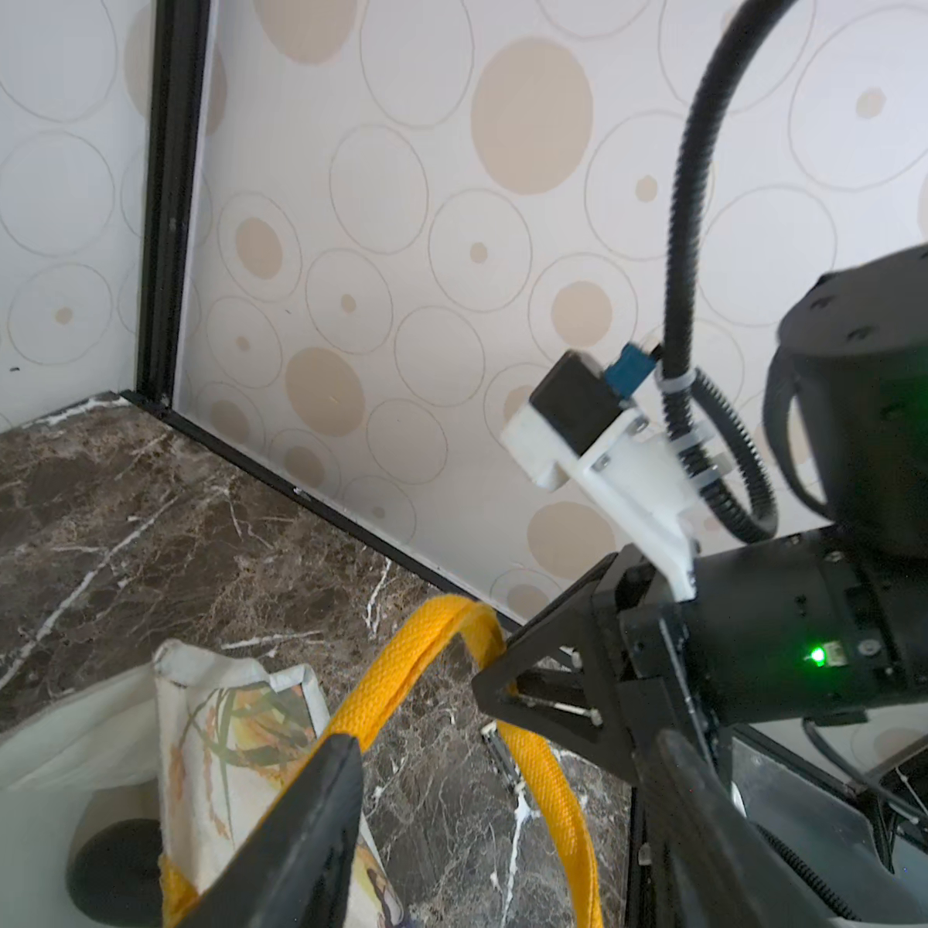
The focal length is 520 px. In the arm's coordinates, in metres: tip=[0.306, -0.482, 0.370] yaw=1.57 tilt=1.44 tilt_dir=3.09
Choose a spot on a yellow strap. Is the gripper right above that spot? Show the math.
Yellow strap: at (409, 643)
Where the gripper would land: below the image
Error right in the image ≈ -0.005 m
Error up in the image ≈ 0.075 m
Image right, in the arm's axes = (cos(yaw), sin(yaw)) = (cos(1.57), sin(1.57)) = (0.001, 1.000)
Image up, in the arm's axes = (-sin(yaw), cos(yaw)) = (-1.000, 0.001)
Move = error right × image right + error up × image up = -0.005 × (0.001, 1.000) + 0.075 × (-1.000, 0.001) = (-0.075, -0.005) m
New position = tip + move = (0.306, -0.482) + (-0.075, -0.005) = (0.231, -0.487) m
Length of the move = √((-0.075)² + (-0.005)²) = 0.075 m
Lined up (within 0.02 m)? 0.075 ≥ 0.02, so no
